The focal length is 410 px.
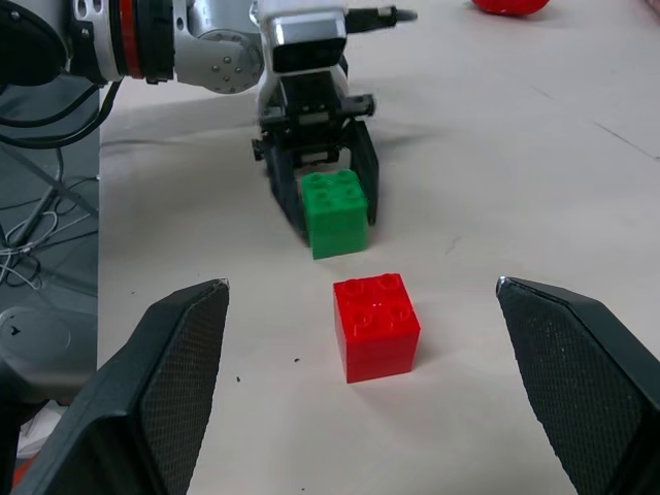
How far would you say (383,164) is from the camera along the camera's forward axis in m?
0.30

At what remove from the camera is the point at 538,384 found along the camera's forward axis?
0.08 meters

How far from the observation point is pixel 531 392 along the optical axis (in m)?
0.09

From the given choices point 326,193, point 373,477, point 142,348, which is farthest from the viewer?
point 326,193

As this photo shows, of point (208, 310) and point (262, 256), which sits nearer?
point (208, 310)

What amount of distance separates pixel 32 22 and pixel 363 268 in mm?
240

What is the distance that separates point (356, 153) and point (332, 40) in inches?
2.83

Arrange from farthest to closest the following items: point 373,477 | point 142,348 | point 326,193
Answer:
point 326,193 → point 373,477 → point 142,348

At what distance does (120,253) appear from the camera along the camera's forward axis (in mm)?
253

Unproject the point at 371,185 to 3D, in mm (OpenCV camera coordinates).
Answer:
(29, -38, 251)

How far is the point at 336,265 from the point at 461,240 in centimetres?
7.6

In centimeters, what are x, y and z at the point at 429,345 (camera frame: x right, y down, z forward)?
(5.0, 4.7, 19.5)

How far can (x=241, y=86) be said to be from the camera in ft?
0.99

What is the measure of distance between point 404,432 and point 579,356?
11.4 centimetres

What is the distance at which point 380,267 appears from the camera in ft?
0.76

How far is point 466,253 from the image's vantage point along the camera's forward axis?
0.771 ft

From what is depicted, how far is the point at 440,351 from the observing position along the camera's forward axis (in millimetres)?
192

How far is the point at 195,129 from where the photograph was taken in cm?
34.4

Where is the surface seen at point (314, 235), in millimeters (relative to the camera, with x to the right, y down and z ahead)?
(-6, -7, 227)

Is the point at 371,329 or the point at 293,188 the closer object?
the point at 371,329

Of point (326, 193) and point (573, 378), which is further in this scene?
point (326, 193)

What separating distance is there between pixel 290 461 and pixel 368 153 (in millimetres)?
180

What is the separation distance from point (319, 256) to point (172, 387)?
17.4 centimetres
